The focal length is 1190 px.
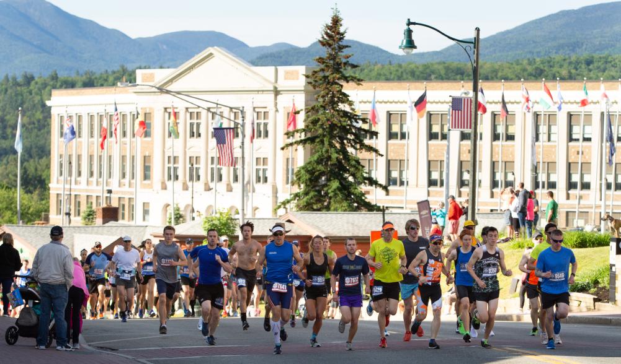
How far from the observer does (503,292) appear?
105ft

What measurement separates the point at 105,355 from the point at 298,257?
328cm

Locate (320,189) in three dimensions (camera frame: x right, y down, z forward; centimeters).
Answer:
(53, 38, 6312)

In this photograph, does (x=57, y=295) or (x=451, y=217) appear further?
(x=451, y=217)

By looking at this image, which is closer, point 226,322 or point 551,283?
point 551,283

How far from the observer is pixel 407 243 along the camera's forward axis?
18391mm

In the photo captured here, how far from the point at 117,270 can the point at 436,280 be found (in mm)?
9003

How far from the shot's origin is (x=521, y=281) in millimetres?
27125

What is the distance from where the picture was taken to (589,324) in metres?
25.5

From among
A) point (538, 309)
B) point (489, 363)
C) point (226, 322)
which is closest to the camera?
point (489, 363)

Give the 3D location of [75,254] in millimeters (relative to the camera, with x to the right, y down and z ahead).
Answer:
(-11165, 3461, 56281)

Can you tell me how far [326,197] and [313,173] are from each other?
1.46m

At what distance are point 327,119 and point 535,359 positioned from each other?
46530 millimetres

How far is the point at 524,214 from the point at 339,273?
711 inches

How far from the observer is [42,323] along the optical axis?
17250 millimetres

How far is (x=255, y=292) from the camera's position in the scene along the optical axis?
2939cm

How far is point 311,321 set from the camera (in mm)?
24250

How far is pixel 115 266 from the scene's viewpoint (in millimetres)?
25125

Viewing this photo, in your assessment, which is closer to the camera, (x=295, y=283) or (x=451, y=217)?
(x=295, y=283)

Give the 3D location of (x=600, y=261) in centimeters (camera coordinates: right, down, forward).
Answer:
(765, 210, 3128)

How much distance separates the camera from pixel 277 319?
17422 mm

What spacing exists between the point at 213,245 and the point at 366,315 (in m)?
12.4

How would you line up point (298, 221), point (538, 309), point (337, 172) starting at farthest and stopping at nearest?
point (337, 172) > point (298, 221) > point (538, 309)
